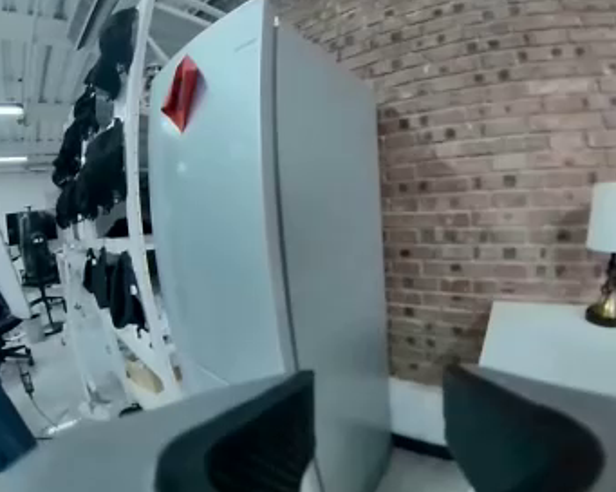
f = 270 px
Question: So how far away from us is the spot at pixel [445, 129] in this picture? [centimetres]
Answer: 77.3 centimetres

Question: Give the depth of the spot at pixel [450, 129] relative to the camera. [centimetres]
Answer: 76.0 centimetres

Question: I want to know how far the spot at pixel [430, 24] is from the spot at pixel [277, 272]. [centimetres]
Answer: 97.4 centimetres

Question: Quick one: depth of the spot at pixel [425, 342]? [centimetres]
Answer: 93.6 centimetres

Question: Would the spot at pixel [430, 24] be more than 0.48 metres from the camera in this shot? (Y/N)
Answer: Y

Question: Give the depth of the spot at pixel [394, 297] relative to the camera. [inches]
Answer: 38.9 inches

